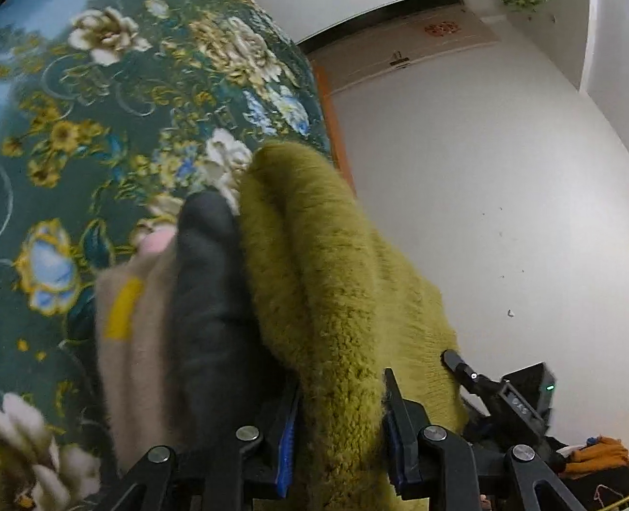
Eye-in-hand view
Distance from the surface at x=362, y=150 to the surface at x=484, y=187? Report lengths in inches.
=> The surface at x=484, y=187 and the surface at x=362, y=150 sit about 35.5 inches from each other.
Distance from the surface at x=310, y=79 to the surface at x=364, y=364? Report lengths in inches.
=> The surface at x=364, y=364 and the surface at x=310, y=79 sit about 47.4 inches from each other.
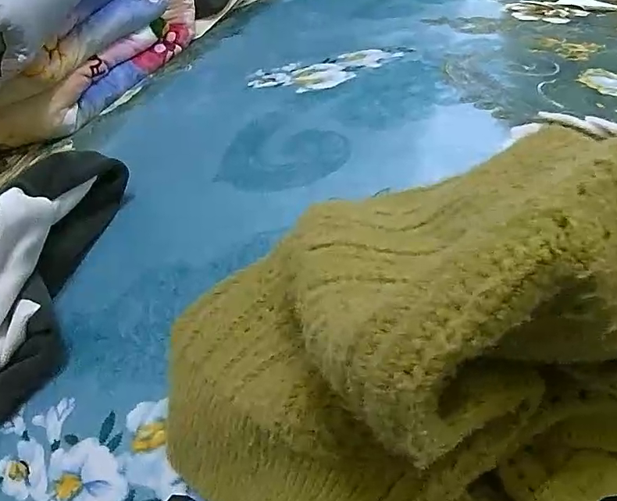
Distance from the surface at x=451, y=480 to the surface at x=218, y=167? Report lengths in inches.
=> The surface at x=218, y=167 and the surface at x=451, y=480 sit about 15.8 inches from each other.
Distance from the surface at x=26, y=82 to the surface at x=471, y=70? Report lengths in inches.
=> The surface at x=471, y=70 and the surface at x=26, y=82 sit about 26.6 inches from each other.
